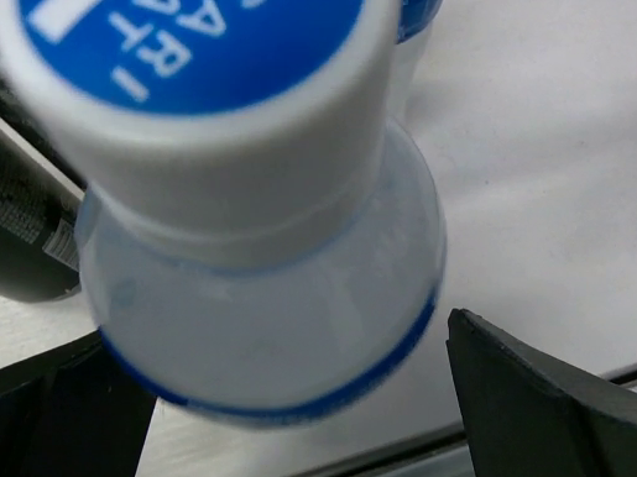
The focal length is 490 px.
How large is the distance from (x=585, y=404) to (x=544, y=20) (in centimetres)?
29.4

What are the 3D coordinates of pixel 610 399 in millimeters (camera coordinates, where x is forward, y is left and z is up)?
(78, -49, -27)

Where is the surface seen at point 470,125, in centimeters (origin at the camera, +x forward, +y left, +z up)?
(27.3, -8.6, 6.3)

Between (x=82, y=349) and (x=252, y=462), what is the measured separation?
0.427 feet

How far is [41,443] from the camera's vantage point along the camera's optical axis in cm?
8.4

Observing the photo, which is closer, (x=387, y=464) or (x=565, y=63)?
(x=387, y=464)

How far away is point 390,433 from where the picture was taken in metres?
0.21

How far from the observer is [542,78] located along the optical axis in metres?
0.28

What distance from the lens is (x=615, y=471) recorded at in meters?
0.06

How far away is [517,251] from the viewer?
0.25 meters

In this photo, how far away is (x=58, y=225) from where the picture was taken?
20.1 centimetres

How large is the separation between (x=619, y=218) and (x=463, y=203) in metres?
0.08

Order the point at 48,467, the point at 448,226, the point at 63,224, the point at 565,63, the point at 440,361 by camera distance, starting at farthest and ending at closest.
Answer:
the point at 565,63
the point at 448,226
the point at 440,361
the point at 63,224
the point at 48,467

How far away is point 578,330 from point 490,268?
0.168ft

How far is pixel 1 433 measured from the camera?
74 millimetres

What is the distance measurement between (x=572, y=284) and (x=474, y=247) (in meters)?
0.05

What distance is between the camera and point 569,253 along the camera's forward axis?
24.6 centimetres

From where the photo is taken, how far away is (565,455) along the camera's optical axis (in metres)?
0.07

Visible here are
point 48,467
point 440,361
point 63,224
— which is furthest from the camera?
point 440,361

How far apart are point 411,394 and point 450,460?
33mm

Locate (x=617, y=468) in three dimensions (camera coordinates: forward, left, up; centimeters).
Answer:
(6.0, -3.9, -3.0)

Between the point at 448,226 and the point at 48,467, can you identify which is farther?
the point at 448,226

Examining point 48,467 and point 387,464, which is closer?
point 48,467
